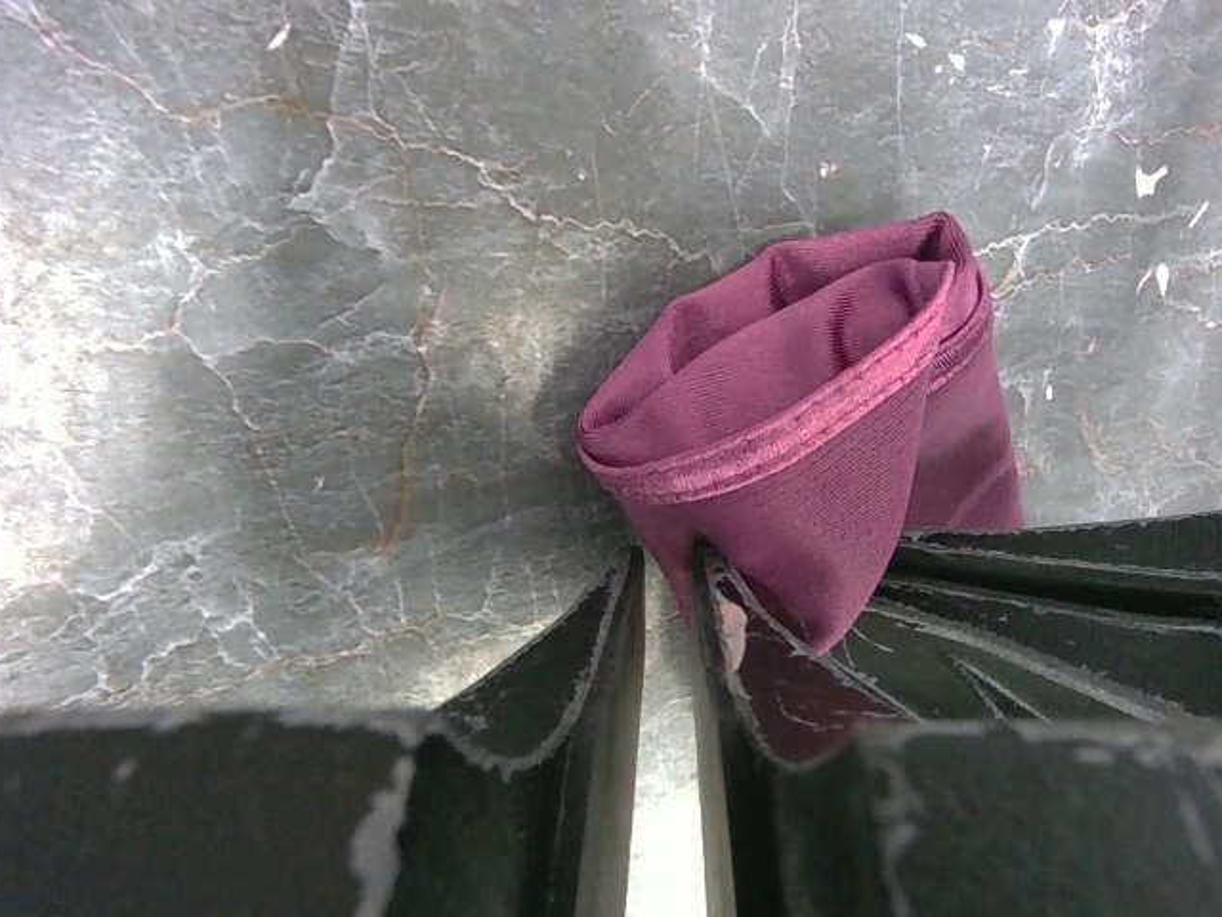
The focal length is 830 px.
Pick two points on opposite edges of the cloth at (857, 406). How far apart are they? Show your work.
Actual size: about 7.2 cm
Opposite edges: (645, 543), (991, 321)
Apparent size = sqrt((991 - 645)^2 + (543 - 321)^2) = 411 px
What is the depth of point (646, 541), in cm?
15.2
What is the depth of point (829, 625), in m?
0.13
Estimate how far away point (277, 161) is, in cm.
10.8
